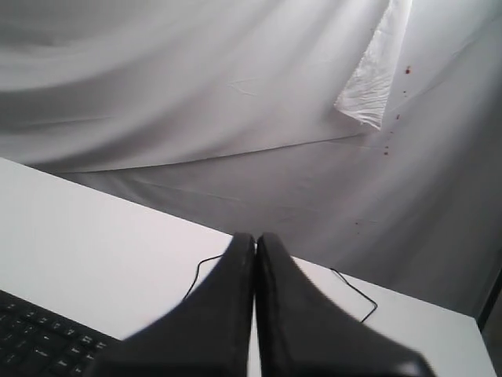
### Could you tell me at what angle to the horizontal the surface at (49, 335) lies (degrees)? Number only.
1

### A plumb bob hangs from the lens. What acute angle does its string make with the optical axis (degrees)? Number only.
69

